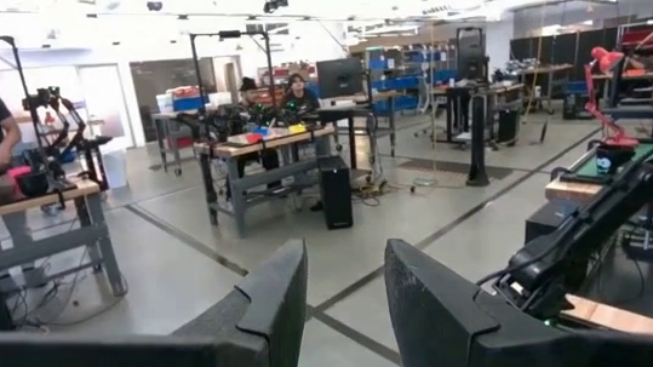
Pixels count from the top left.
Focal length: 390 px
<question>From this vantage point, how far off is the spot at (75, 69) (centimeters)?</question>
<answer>511.2 centimeters.</answer>
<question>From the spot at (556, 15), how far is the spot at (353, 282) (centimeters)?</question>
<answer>511.6 centimeters.</answer>
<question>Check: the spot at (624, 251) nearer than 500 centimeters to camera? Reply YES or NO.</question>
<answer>YES.</answer>
